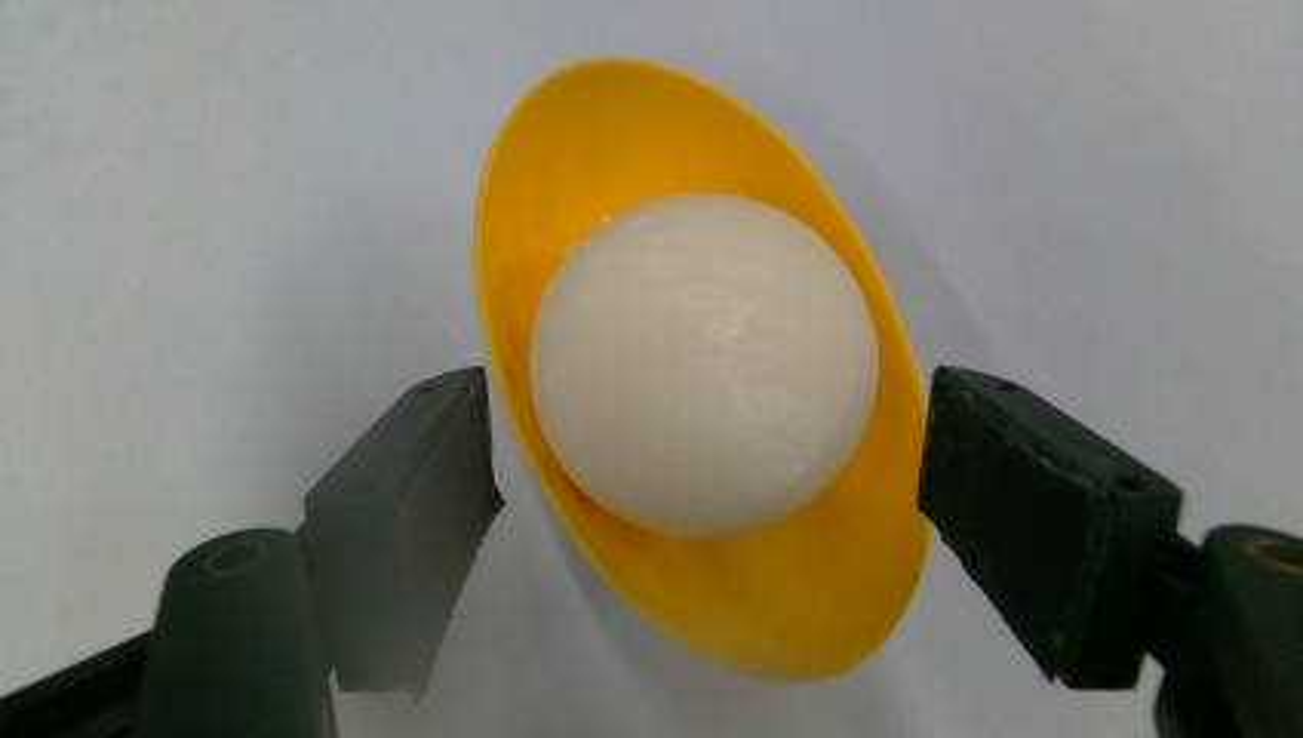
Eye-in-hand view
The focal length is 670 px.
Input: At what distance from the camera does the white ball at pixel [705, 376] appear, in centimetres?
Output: 11.7 cm
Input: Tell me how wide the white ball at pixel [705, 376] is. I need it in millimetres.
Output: 65 mm
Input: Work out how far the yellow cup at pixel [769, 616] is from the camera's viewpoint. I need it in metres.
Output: 0.128 m
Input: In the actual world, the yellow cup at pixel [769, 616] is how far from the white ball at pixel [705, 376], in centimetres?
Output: 4.9 cm
